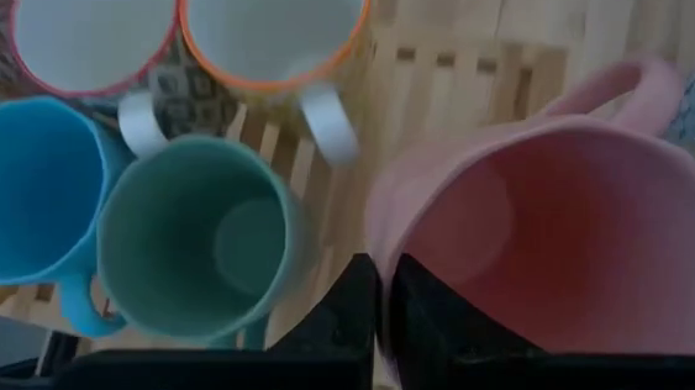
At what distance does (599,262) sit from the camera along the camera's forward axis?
0.132 metres

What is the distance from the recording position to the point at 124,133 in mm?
181

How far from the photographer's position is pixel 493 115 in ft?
0.833

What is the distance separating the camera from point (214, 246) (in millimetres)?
255

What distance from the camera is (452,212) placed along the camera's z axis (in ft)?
0.529

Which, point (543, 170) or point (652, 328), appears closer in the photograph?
point (652, 328)

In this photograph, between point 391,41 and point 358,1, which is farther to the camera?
point 391,41

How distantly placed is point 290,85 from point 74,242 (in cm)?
15.1

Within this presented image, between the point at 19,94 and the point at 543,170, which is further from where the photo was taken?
the point at 19,94

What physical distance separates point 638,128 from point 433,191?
0.054 metres

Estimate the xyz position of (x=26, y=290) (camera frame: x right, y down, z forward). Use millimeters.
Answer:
(-224, 67, 276)

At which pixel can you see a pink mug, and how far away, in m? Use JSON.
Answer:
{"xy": [546, 228], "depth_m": 0.151}

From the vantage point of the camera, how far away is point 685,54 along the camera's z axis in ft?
1.363

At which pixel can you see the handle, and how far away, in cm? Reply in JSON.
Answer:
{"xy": [620, 87], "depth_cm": 11.6}

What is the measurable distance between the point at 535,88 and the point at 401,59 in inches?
3.42

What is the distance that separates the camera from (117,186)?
0.563ft

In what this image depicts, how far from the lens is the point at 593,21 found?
0.432 meters

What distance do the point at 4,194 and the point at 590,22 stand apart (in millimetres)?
527

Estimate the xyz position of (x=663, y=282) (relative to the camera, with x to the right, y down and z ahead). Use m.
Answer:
(0.093, 0.025, 0.114)
